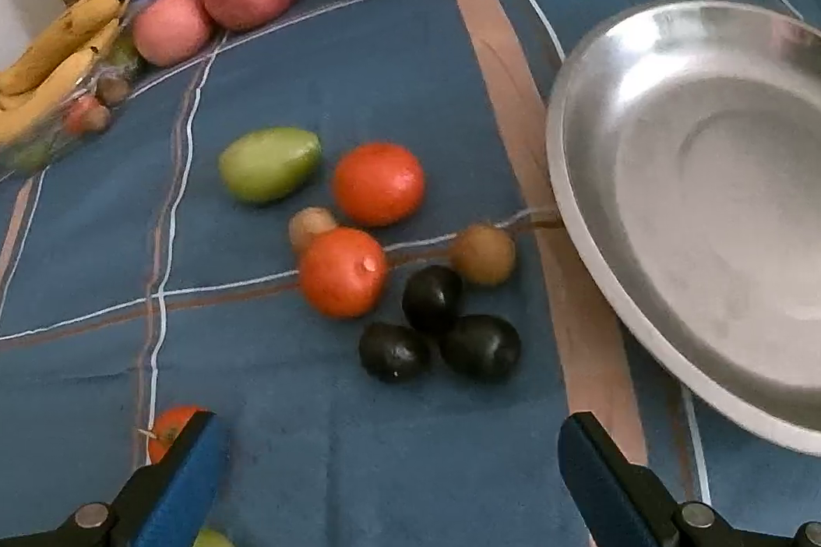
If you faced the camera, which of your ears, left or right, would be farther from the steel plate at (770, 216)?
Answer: Right
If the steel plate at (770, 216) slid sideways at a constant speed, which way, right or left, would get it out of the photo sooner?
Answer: Right
